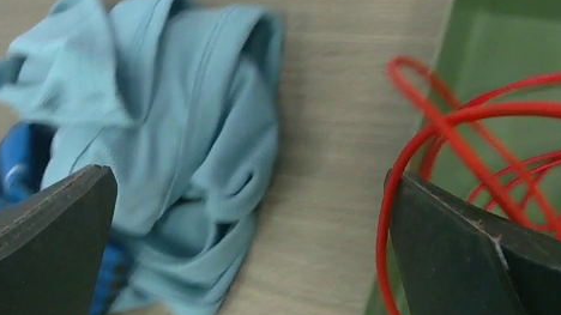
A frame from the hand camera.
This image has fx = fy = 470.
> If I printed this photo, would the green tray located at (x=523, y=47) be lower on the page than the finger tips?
Nope.
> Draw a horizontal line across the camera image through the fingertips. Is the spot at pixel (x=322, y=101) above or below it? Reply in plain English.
In the camera image, the spot at pixel (x=322, y=101) is above the fingertips.
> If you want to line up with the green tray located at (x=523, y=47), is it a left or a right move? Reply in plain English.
My answer: right.
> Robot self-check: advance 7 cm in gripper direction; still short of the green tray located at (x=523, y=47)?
yep
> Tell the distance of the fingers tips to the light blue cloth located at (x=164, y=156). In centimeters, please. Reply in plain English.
Around 9.1 cm, I'd say.
